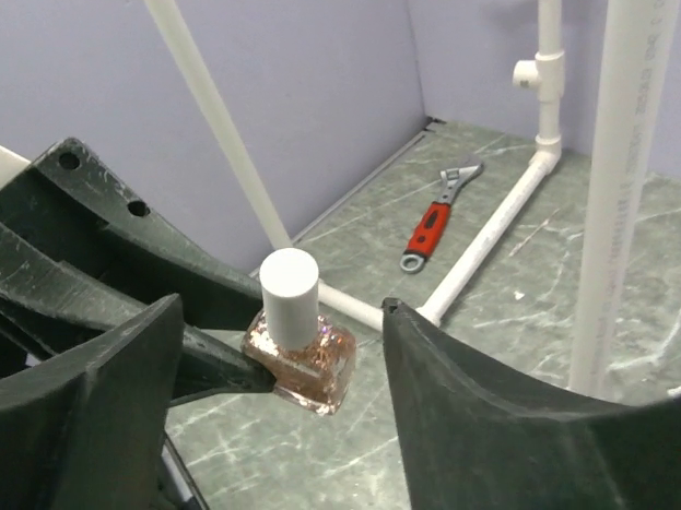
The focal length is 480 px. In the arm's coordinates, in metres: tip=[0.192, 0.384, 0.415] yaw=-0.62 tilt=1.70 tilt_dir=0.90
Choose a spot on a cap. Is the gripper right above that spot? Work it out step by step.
Cap: pixel (289, 297)
Where the gripper would land: below the picture
Offset right in the picture: about 0.010 m
Offset up in the picture: about -0.014 m (measured in the arm's xy plane; from this camera angle, the point appears above the landing spot)
Picture right, in the arm's axes = (cos(yaw), sin(yaw)) = (cos(-0.62), sin(-0.62)) = (0.814, -0.581)
Picture up, in the arm's axes = (-sin(yaw), cos(yaw)) = (0.581, 0.814)
Move = offset right * picture right + offset up * picture up = 0.010 * (0.814, -0.581) + (-0.014) * (0.581, 0.814) = (0.000, -0.017) m
Goal = tip + move = (0.192, 0.384) + (0.000, -0.017) = (0.192, 0.367) m
Length of the move = sqrt(0.000^2 + (-0.017)^2) = 0.017 m
Lined up (within 0.02 m)? 0.017 < 0.02, so yes
